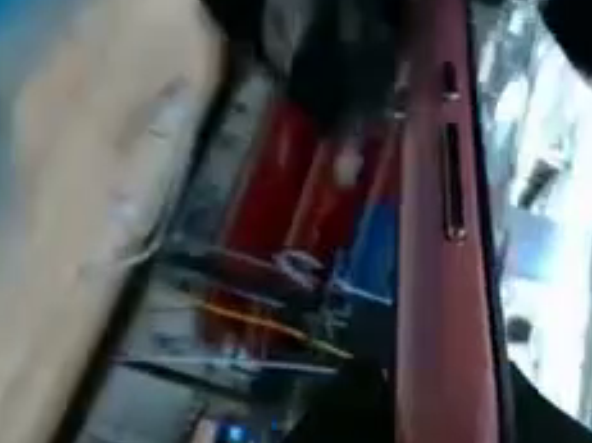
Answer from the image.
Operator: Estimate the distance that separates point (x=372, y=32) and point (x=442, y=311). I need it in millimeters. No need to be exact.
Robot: Approximately 131 millimeters
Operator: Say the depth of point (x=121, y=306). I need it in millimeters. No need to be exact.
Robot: Approximately 635 millimeters
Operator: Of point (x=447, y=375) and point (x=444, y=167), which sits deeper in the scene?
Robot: Point (x=444, y=167)
